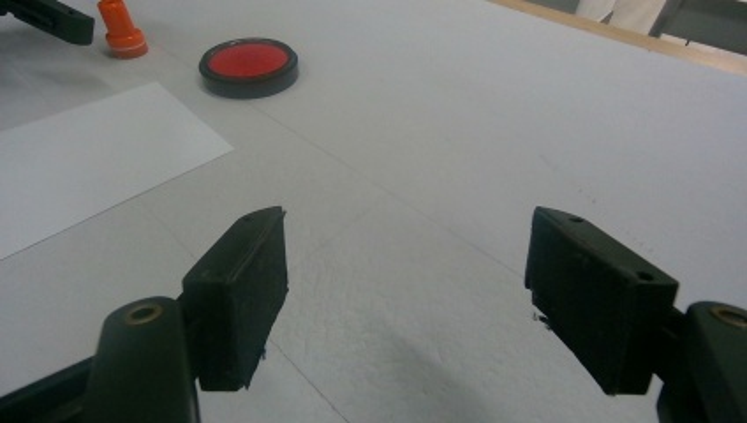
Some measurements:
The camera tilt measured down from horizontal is 47°.
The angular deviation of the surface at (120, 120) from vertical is 89°.
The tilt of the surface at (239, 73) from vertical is 89°.
